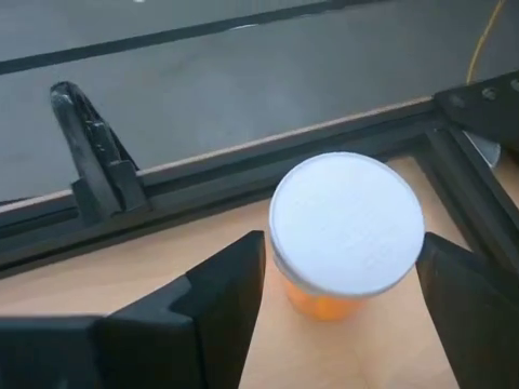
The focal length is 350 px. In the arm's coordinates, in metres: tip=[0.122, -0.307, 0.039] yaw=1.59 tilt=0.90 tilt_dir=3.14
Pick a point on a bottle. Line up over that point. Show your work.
Bottle: at (344, 233)
Going straight down, the gripper lands at: (343, 253)
Error right in the picture ≈ -0.001 m
Error up in the picture ≈ -0.001 m
Picture right, in the arm's axes = (cos(yaw), sin(yaw)) = (cos(1.59), sin(1.59)) = (-0.019, 1.000)
Picture up, in the arm's axes = (-sin(yaw), cos(yaw)) = (-1.000, -0.019)
Move = error right × picture right + error up × picture up = -0.001 × (-0.019, 1.000) + (-0.001) × (-1.000, -0.019) = (0.001, -0.001) m
Target = tip + move = (0.122, -0.307) + (0.001, -0.001) = (0.123, -0.308) m
Distance to move = √(0.001² + (-0.001)²) = 0.001 m
Lined up before moving (within 0.02 m)? 0.001 < 0.02, so yes
